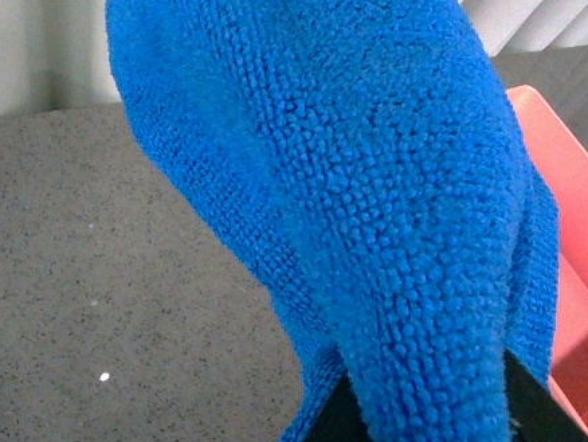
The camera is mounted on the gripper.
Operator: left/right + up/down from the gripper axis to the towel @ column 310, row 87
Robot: Move the gripper 0.8 in to the left and 1.7 in up.
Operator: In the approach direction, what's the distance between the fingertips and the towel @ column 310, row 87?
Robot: 0.5 in.
